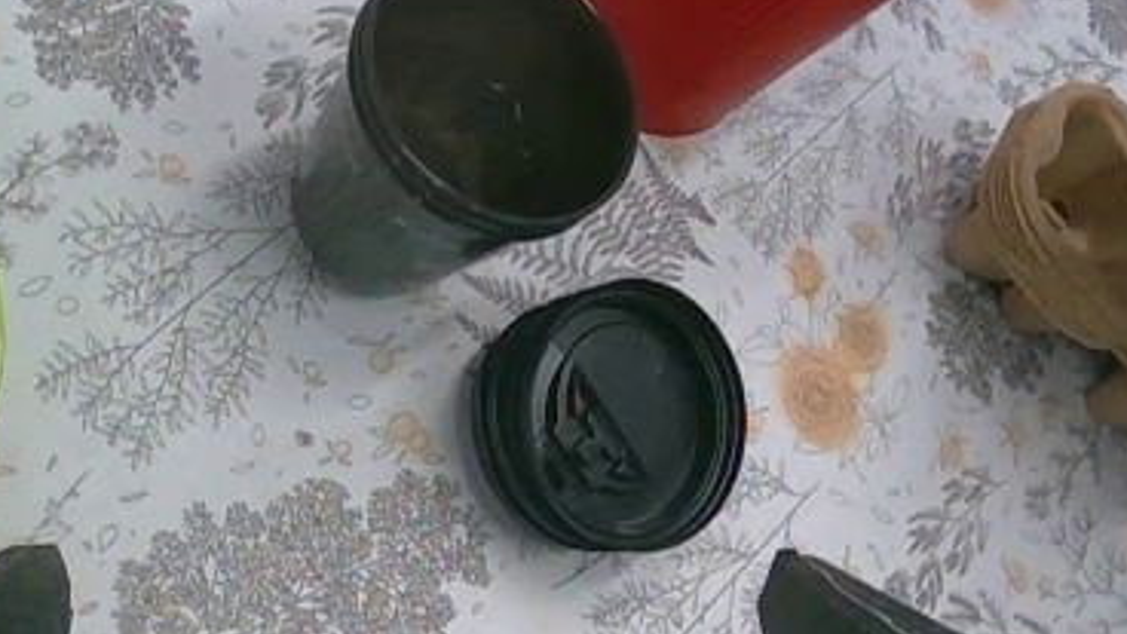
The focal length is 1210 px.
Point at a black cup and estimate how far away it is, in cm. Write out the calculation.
Position in the image: (473, 133)
Opposite edges: (305, 163), (612, 42)
Span in pixels = √((612 - 305)² + (163 - 42)²) = 330 px
Real span ≈ 10.1 cm
Distance from the camera = focal length × real span / span in pixels = 1210 × 10.1 / 330 = 37.0 cm
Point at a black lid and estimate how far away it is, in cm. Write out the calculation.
Position in the image: (610, 390)
Opposite edges: (610, 286), (610, 549)
Span in pixels = 549 - 286 = 263 px
Real span ≈ 8.9 cm
Distance from the camera = focal length × real span / span in pixels = 1210 × 8.9 / 263 = 40.9 cm
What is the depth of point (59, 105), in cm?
39.2
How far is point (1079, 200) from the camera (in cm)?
56.7
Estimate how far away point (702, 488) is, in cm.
42.3
